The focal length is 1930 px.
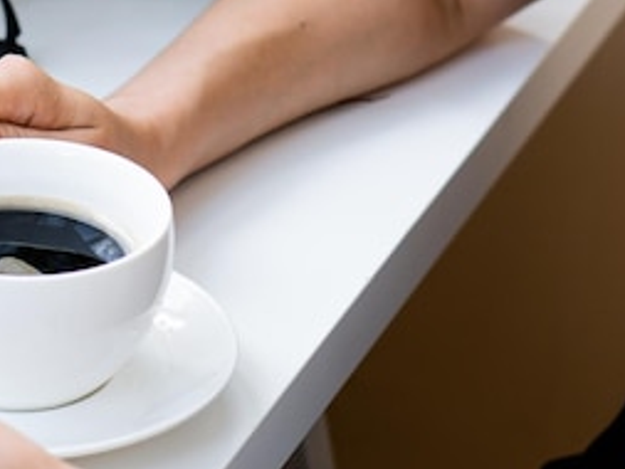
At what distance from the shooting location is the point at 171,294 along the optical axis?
0.75 metres

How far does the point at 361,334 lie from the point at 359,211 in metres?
0.07

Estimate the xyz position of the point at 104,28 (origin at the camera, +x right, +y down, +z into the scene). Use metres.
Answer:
(-0.11, -0.11, 1.01)

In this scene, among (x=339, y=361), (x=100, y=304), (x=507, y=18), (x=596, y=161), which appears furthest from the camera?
(x=596, y=161)

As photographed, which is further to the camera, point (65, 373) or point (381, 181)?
point (381, 181)

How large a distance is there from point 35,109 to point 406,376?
2.95ft

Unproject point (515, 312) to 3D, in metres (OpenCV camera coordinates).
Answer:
(0.16, 0.06, 1.60)

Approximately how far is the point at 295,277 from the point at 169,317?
3.7 inches

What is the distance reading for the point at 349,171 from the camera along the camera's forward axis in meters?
0.90

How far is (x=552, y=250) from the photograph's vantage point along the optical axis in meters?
1.57

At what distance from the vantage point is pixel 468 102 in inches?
38.3

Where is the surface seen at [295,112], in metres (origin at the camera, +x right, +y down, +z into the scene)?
(-0.01, -0.06, 0.92)

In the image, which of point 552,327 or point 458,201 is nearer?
point 458,201

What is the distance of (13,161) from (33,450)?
0.48 feet

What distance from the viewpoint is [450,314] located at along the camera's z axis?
162 centimetres

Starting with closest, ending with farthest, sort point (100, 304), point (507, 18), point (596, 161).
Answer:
point (100, 304) < point (507, 18) < point (596, 161)

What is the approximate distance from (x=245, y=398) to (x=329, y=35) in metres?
0.26

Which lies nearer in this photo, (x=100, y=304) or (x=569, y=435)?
(x=100, y=304)

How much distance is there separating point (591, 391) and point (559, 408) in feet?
0.11

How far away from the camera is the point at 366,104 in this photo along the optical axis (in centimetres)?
96

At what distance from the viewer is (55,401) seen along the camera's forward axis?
26.6 inches

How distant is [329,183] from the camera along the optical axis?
89 centimetres

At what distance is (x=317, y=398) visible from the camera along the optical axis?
2.58 feet
